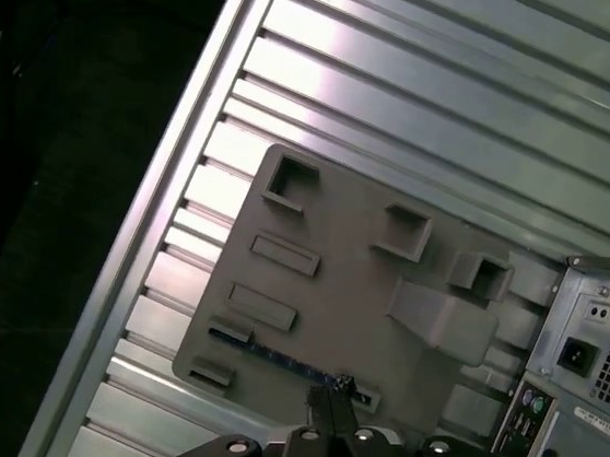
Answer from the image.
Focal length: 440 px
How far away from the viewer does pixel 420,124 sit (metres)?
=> 0.367
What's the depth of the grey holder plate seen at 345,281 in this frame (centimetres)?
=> 35.4
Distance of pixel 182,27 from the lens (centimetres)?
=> 116.3
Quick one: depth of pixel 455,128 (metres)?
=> 0.367
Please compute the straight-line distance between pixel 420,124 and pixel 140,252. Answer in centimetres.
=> 25.9
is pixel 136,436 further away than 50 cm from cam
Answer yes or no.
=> No.
